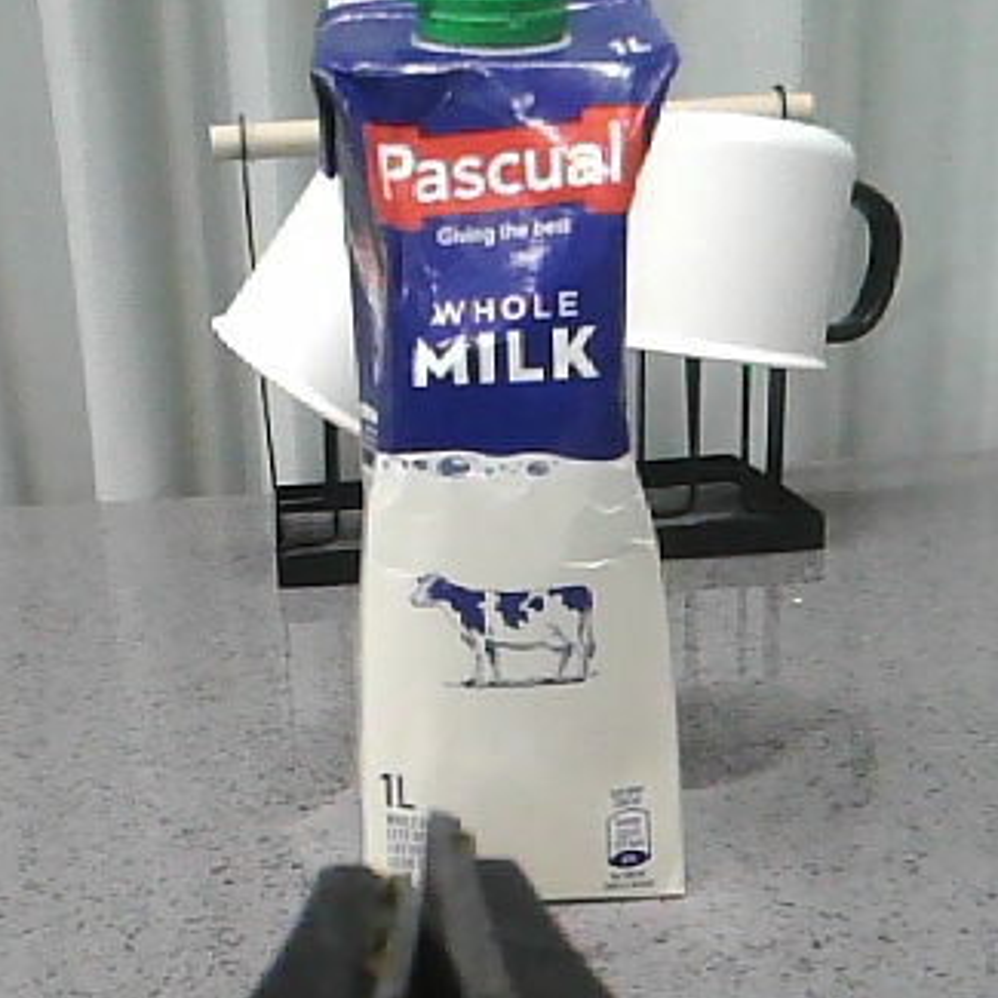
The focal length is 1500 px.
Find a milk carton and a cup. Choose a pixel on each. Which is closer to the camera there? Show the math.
Milk carton: at (489, 99), depth ~ 29.2 cm
Cup: at (741, 191), depth ~ 54.8 cm
Compare the depths: 29.2 < 54.8
Answer: milk carton
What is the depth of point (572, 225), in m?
0.291
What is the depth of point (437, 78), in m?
0.292
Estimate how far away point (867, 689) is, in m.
0.470
